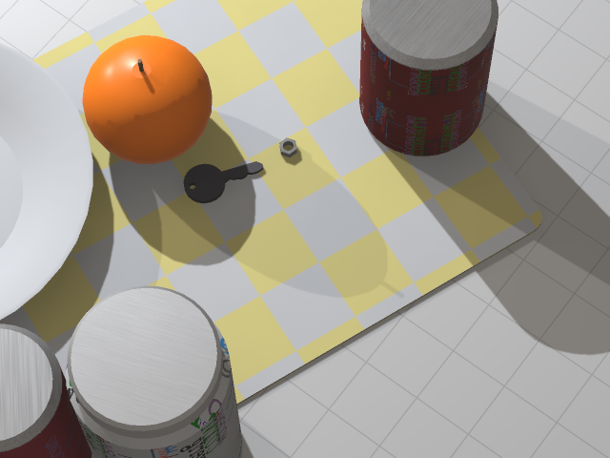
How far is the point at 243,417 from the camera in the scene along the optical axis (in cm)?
96.3

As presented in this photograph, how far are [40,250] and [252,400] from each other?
5.82 inches

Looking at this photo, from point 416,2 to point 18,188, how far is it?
10.21 inches

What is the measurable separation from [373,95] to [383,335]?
0.135m

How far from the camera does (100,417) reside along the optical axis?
2.656 feet

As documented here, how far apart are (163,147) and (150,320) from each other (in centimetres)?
18.1

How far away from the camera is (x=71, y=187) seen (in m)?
1.002

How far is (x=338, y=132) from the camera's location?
40.74 inches

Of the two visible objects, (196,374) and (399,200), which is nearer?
(196,374)

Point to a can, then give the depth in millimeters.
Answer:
(425, 71), 932 millimeters

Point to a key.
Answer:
(214, 180)

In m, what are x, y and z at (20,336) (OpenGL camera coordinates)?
(-0.139, -0.052, -0.852)

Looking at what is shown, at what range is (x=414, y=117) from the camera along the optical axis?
98.0cm

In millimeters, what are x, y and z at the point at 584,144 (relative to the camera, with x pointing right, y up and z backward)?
(165, 50, -1031)

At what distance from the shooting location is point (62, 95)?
3.351ft

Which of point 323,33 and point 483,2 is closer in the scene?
point 483,2

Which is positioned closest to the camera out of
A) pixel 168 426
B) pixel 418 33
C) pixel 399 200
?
pixel 168 426

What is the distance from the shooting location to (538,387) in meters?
0.968

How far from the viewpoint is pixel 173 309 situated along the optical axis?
83.0 centimetres
